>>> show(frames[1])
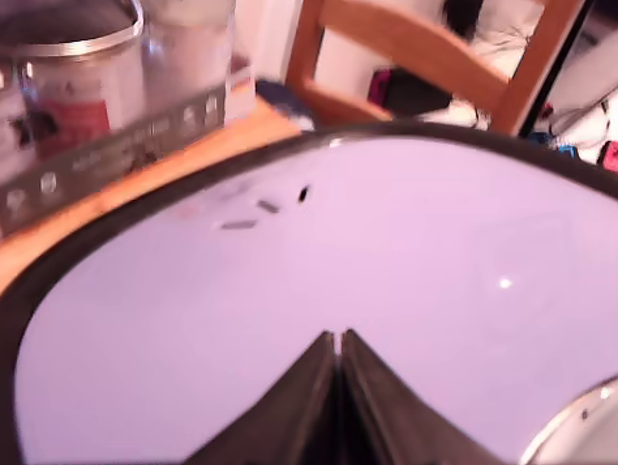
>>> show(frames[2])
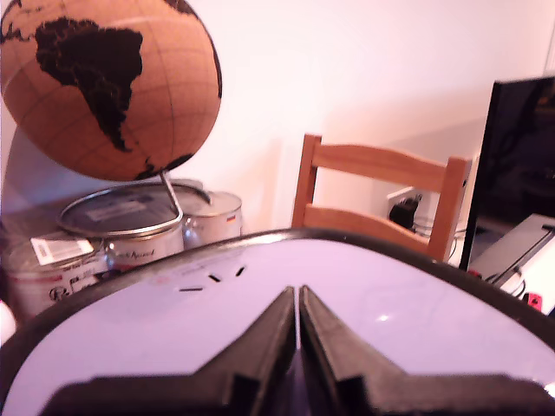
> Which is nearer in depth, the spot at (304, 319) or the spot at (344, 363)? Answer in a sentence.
The spot at (304, 319) and the spot at (344, 363) differ in depth, and the closer of them is the spot at (344, 363).
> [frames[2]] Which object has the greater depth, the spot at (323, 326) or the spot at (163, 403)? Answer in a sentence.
Of the spot at (323, 326) and the spot at (163, 403), the one with the larger depth is the spot at (323, 326).
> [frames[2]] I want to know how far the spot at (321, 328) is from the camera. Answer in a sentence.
Looking through the camera, the spot at (321, 328) is about 98 mm away.
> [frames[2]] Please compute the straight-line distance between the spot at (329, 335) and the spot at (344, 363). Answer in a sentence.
Going straight from the spot at (329, 335) to the spot at (344, 363) covers 13 mm.
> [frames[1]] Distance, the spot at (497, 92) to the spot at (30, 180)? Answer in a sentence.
The segment joining the spot at (497, 92) and the spot at (30, 180) has a length of 551 mm.
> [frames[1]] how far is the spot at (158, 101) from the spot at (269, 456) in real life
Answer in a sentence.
The straight-line distance between the spot at (269, 456) and the spot at (158, 101) is 486 mm.
